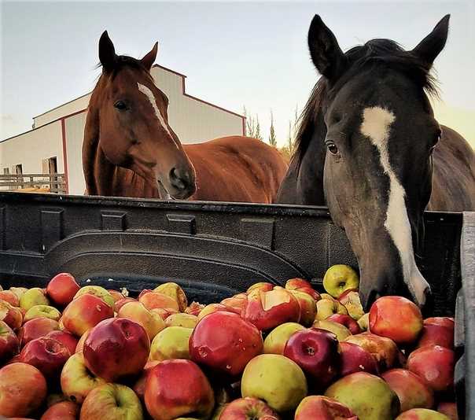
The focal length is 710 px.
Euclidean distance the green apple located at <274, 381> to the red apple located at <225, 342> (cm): 8
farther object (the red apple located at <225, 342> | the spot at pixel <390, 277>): spot at pixel <390, 277>
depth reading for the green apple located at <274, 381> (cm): 78
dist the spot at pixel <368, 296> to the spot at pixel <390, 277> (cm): 4
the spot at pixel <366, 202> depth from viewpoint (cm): 110
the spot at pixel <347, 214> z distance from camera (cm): 114
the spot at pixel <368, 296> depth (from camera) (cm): 103
